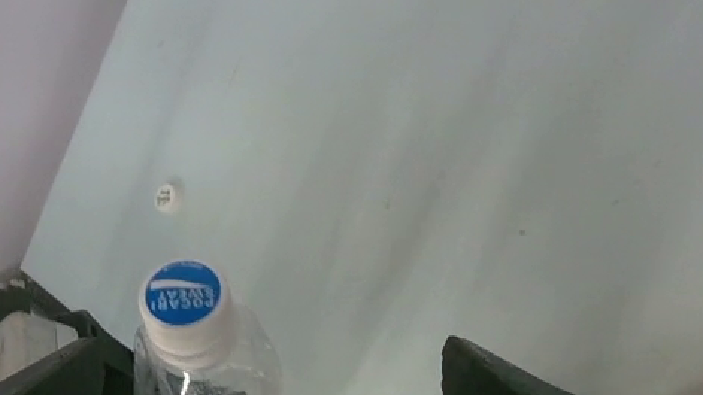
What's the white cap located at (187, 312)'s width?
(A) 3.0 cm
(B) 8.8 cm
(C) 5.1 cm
A
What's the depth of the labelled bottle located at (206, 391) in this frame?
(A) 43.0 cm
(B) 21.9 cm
B
